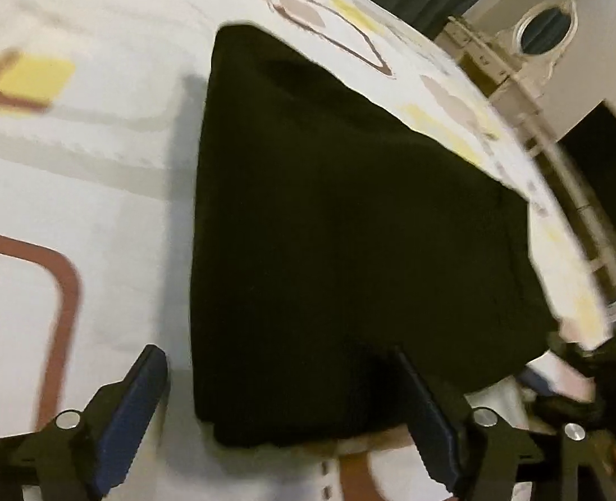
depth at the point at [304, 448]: 5.2 inches
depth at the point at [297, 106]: 6.9 inches
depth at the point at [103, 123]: 6.5 inches
